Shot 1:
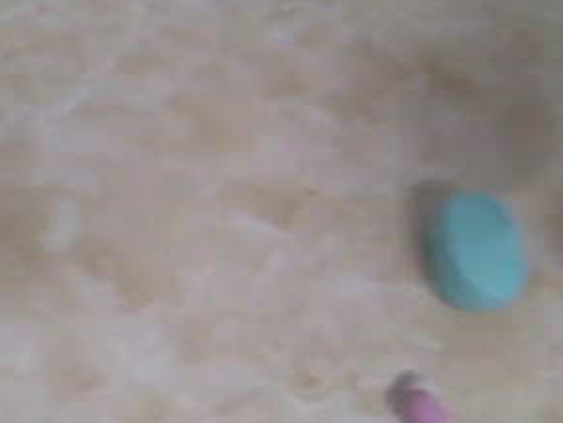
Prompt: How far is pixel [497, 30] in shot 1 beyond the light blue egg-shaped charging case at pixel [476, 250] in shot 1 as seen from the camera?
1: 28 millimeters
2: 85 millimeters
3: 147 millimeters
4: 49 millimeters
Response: 3

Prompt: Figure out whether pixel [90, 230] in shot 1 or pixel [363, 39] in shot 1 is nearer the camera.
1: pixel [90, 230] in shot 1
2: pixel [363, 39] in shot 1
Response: 1

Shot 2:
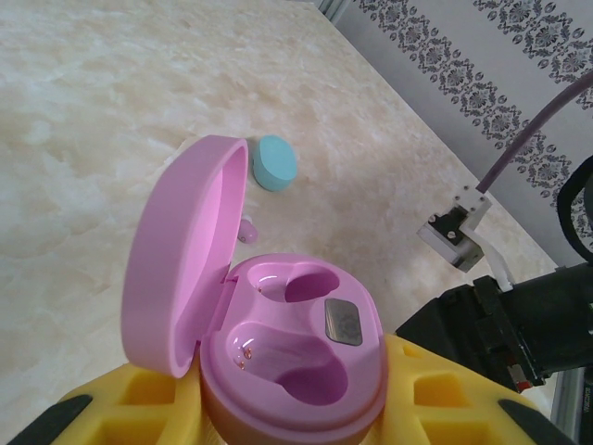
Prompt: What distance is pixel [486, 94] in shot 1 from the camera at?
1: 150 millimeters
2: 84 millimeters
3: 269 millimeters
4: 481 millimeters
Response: 4

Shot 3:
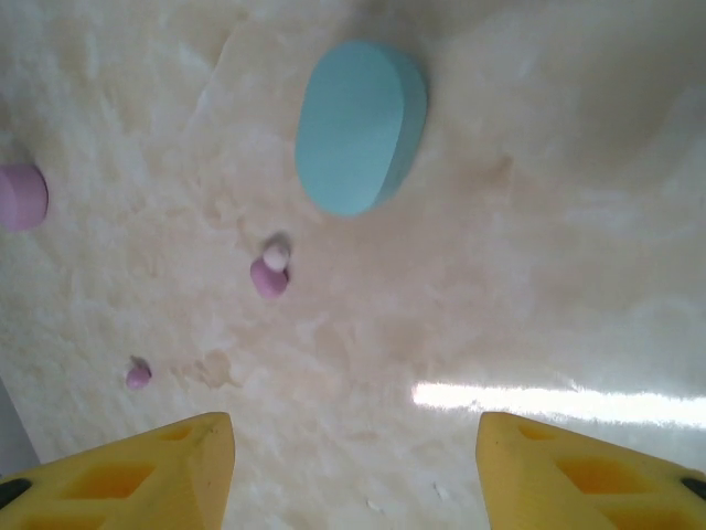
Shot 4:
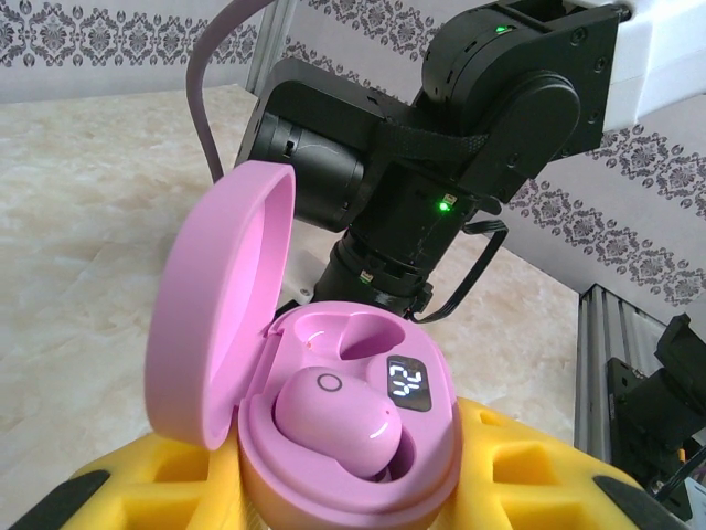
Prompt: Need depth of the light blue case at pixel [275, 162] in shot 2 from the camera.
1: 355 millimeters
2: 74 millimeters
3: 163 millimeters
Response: 1

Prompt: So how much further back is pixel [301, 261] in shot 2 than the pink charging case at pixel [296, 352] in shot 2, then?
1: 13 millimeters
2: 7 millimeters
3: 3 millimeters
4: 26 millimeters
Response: 4

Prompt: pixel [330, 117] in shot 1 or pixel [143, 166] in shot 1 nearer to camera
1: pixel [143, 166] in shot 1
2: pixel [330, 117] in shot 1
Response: 1

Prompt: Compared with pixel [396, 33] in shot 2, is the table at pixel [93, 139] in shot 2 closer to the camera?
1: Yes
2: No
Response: 1

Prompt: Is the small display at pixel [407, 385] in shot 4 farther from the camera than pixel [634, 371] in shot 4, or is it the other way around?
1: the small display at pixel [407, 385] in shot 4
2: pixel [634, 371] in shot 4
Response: 2

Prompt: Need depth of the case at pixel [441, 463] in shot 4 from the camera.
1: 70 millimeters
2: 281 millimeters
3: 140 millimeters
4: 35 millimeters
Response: 1

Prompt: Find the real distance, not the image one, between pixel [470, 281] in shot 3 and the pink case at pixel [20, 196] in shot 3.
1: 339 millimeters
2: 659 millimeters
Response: 1

